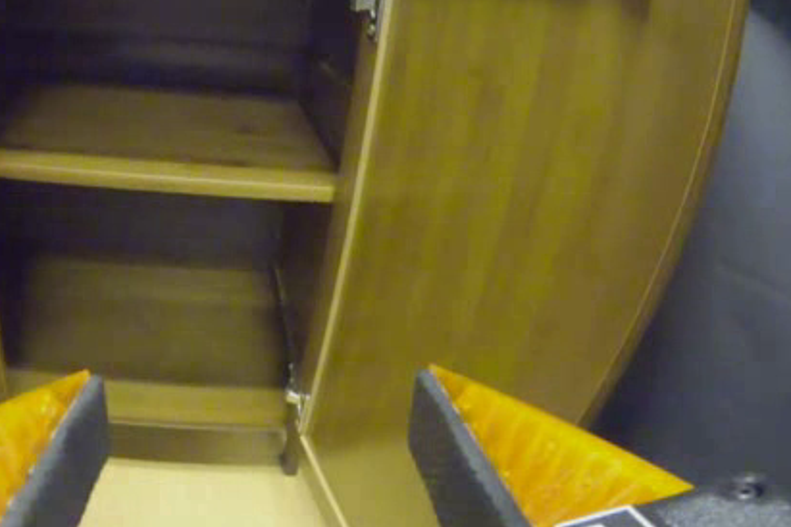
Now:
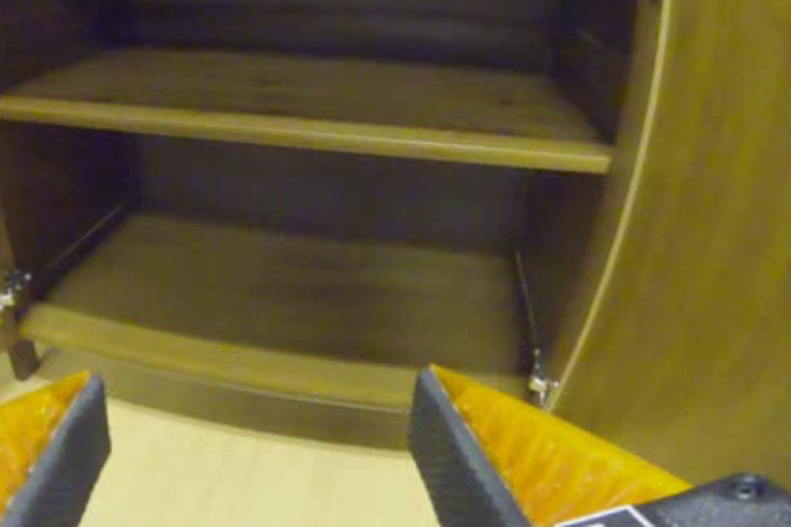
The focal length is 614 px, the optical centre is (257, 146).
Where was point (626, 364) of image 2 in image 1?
[360, 379]
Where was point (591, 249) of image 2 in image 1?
[324, 272]
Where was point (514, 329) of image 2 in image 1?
[274, 344]
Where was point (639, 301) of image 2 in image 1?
[367, 320]
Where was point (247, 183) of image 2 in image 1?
[6, 208]
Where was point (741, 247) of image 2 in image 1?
[448, 275]
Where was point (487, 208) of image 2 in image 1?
[240, 227]
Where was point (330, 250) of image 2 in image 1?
[89, 273]
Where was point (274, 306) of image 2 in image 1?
[36, 330]
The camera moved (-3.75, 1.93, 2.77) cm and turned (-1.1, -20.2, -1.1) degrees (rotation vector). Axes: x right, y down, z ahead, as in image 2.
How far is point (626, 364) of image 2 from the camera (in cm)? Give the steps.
Same point in image 1: (360, 379)
Lens distortion: too large to triangulate
Estimated depth ≈ 33.8 cm
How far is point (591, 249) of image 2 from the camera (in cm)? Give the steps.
Same point in image 1: (324, 272)
Lens distortion: too large to triangulate
Estimated depth ≈ 42.5 cm
